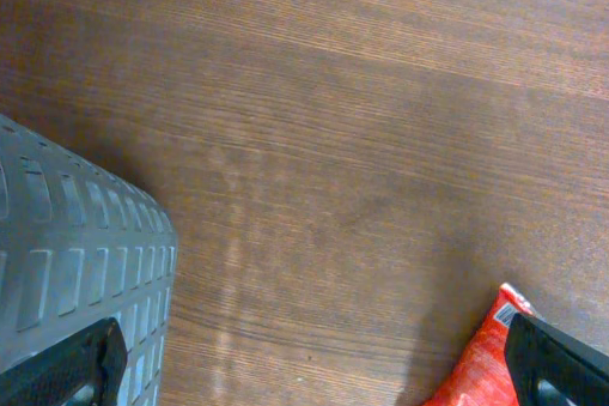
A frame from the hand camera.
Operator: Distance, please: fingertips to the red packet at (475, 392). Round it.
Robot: about 11 inches
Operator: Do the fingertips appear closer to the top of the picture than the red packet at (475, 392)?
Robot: yes
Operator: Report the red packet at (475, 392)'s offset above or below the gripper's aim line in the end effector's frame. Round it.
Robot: down: 8 inches
